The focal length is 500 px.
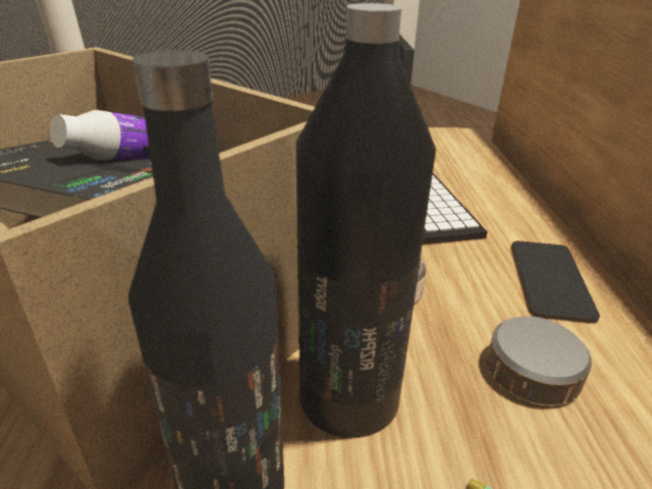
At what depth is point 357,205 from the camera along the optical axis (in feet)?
0.940

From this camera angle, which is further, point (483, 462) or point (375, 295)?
point (483, 462)

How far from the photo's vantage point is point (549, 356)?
43.3cm

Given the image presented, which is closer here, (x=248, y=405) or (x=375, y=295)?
(x=248, y=405)

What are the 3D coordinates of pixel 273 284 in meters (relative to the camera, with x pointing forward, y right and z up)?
(0.262, -0.028, -0.021)

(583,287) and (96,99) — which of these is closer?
(583,287)

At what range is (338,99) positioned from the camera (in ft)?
0.913

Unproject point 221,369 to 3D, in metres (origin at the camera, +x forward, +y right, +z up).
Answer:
(0.248, -0.052, -0.062)

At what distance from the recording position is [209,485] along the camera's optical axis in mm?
297

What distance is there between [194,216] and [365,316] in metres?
0.150

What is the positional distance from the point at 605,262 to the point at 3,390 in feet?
2.306

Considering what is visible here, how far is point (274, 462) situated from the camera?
31.9 cm

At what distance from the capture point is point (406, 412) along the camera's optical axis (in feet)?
1.387

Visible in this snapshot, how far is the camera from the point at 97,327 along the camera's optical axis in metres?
0.291

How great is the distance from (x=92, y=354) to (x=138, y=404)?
6.4cm

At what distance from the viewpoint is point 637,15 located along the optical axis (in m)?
0.597

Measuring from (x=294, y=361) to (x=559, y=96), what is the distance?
1.999ft

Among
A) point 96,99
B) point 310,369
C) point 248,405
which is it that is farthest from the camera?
point 96,99

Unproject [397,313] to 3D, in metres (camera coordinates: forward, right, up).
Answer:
(0.341, 0.049, -0.047)

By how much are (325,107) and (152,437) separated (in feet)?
0.873

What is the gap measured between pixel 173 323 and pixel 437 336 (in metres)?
0.332

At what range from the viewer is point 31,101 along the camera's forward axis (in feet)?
1.837

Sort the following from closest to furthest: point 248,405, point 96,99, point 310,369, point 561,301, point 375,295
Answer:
1. point 248,405
2. point 375,295
3. point 310,369
4. point 561,301
5. point 96,99
